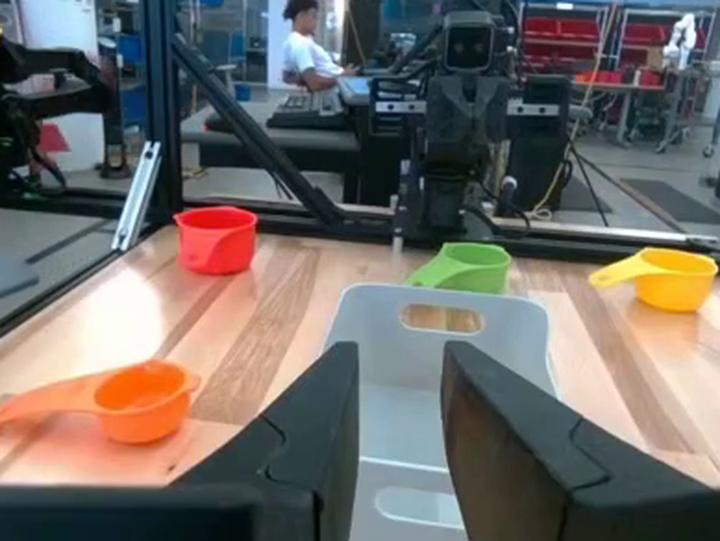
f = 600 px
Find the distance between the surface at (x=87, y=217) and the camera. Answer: about 31.7 in
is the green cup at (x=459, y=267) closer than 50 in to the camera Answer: yes
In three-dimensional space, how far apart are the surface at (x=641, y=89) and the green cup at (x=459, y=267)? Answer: about 179.4 in
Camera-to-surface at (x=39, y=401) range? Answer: about 14.7 in
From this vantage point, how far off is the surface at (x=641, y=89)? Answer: about 175.9 in
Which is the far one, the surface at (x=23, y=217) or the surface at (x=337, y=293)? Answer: the surface at (x=23, y=217)
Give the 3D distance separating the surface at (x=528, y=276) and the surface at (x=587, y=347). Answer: about 6.7 in
